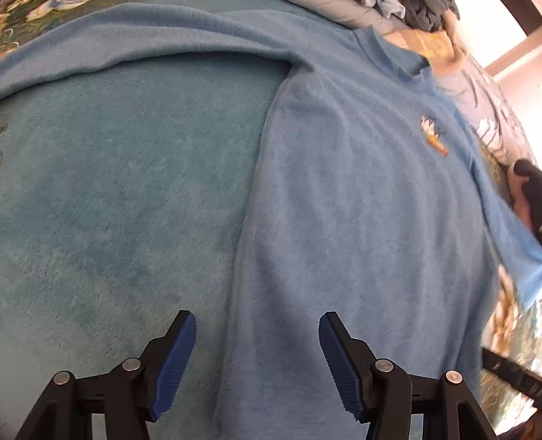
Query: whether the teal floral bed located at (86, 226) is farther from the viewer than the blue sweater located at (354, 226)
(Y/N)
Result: N
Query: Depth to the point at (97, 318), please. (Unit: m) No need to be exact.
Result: 0.10 metres
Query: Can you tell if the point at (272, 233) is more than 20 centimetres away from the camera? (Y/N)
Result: N
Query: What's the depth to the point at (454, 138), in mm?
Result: 286 millimetres
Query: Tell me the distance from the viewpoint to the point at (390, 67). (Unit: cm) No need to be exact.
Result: 26 centimetres
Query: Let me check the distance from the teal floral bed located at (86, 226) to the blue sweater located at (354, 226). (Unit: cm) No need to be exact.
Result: 17 centimetres
